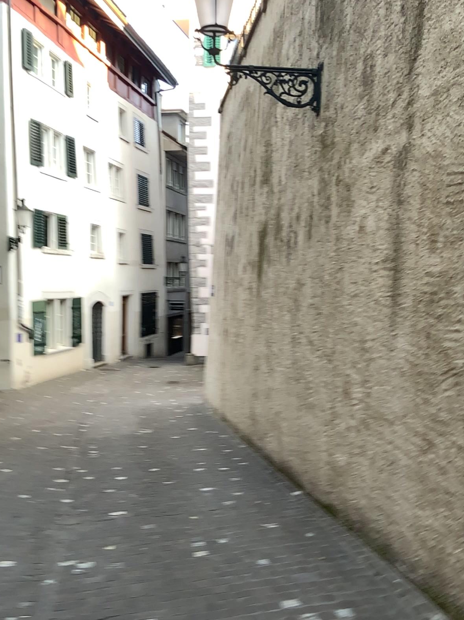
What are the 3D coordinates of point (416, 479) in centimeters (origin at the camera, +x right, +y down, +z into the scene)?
(97, 88, 329)

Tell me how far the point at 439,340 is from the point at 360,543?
179cm

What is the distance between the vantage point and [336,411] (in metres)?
4.70

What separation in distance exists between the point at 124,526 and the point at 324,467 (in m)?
1.59

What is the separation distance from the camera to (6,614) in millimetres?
3363

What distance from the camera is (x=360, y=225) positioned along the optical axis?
4304 millimetres

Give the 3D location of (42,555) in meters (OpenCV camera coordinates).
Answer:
(-1.25, 1.62, 4.22)

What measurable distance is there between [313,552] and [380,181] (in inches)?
94.0

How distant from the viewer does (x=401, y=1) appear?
371 centimetres

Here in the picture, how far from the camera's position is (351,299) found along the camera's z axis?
4.44 meters

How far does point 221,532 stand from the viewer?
4501 mm

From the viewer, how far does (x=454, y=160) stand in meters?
2.97

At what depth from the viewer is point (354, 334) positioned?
4346 mm

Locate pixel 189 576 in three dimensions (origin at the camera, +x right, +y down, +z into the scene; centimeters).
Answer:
(-25, 155, 371)

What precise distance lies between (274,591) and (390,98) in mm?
2958

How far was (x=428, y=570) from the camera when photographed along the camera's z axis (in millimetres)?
3180
